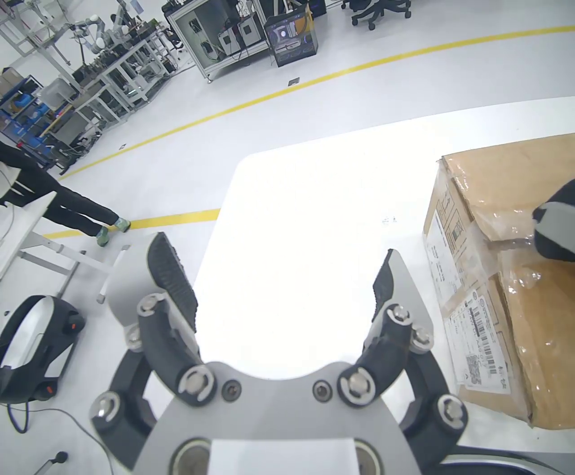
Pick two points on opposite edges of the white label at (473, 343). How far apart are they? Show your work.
Physical size ≈ 8.7 cm
Edges: (464, 301), (485, 391)
Size in pixels = √((485 - 464)² + (391 - 301)²) = 92 px
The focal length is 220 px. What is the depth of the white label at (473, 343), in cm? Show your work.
Distance from the camera = focal length · physical size / size in pixels = 220 · 8.7 / 92 = 20.8 cm
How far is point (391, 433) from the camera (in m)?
0.052
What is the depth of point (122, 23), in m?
3.475
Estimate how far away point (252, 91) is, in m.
2.297
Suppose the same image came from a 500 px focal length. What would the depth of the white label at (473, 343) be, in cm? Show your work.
Distance from the camera = focal length · physical size / size in pixels = 500 · 8.7 / 92 = 47.3 cm
